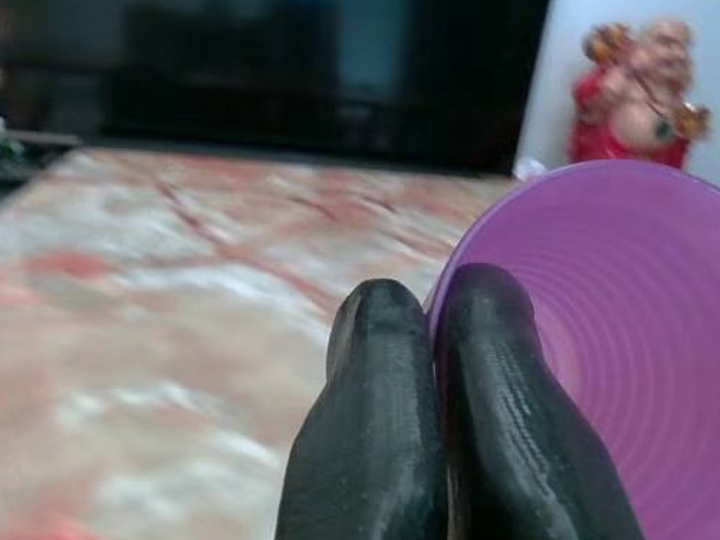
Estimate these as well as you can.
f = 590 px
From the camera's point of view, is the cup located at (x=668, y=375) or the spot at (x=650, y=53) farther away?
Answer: the spot at (x=650, y=53)
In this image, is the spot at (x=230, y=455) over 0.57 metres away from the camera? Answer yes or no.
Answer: no
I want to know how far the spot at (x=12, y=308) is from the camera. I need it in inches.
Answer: 15.7 inches
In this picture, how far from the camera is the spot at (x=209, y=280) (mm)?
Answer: 466 millimetres
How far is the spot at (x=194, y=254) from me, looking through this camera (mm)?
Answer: 511 millimetres
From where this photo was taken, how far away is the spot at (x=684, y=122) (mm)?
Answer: 1314 millimetres
